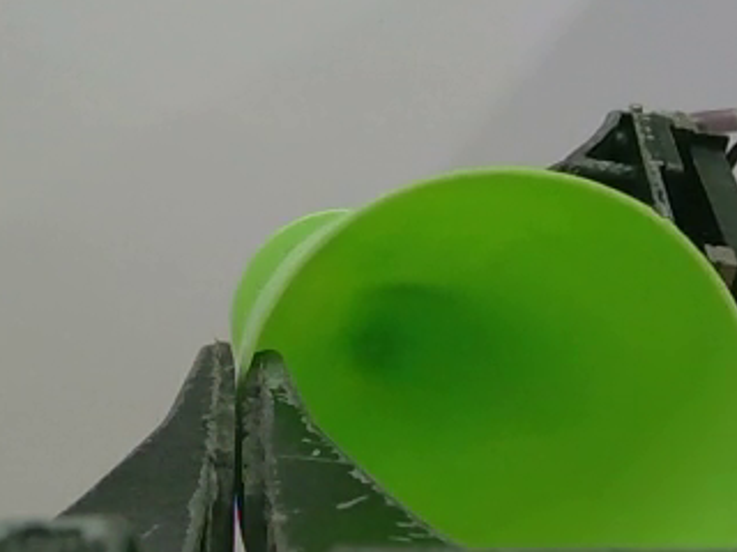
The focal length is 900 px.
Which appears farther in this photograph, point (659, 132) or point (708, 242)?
point (659, 132)

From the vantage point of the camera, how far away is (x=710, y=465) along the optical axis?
6.27 inches

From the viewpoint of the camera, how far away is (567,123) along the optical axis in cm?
81.9

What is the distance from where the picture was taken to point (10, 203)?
592mm

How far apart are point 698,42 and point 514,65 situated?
0.704 feet

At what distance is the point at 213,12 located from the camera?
66.3 cm

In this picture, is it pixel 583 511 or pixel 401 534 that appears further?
pixel 583 511

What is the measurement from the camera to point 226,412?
0.373 feet

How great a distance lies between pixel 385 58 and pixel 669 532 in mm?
613

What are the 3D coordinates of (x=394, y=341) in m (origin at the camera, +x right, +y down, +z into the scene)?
(0.005, 0.015, 0.209)

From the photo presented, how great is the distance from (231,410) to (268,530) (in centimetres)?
3.9

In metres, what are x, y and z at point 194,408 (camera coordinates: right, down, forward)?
(-0.022, 0.017, 0.113)

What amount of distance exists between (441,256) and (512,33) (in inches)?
25.35

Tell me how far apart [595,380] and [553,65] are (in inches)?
26.49

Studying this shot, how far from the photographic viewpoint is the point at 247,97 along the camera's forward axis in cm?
67.6

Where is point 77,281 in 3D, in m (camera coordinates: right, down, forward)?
(-0.205, 0.004, 0.614)

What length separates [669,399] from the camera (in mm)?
169

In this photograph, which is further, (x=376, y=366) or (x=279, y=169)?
(x=279, y=169)

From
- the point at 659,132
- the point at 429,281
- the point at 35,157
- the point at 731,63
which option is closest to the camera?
the point at 429,281

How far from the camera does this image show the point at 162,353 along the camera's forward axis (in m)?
0.644

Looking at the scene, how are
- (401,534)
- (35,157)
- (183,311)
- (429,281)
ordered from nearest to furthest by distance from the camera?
1. (401,534)
2. (429,281)
3. (35,157)
4. (183,311)

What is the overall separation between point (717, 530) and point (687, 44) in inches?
31.97

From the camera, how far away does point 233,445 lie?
105mm
